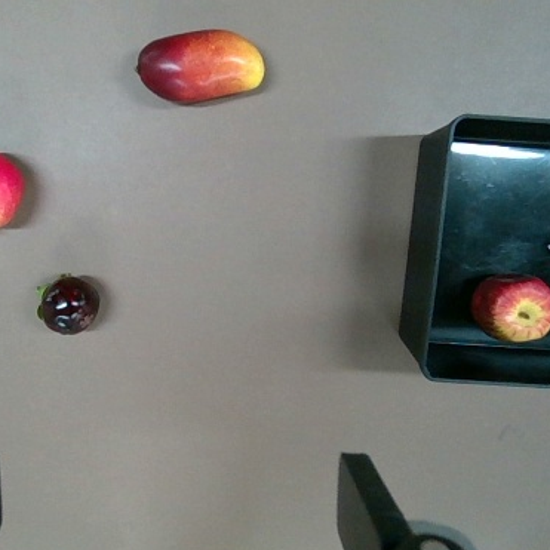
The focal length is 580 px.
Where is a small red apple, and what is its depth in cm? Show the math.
Position in the image: (512, 304)
Opposite edges: (514, 275), (514, 341)
Size in the image = 341 - 275 = 66 px
Actual size: about 6.6 cm
Depth = focal length * actual size / size in the image = 580 * 6.6 / 66 = 58.0 cm
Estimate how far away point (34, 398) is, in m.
0.652
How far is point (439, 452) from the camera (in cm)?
64.9
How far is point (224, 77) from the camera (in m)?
0.546
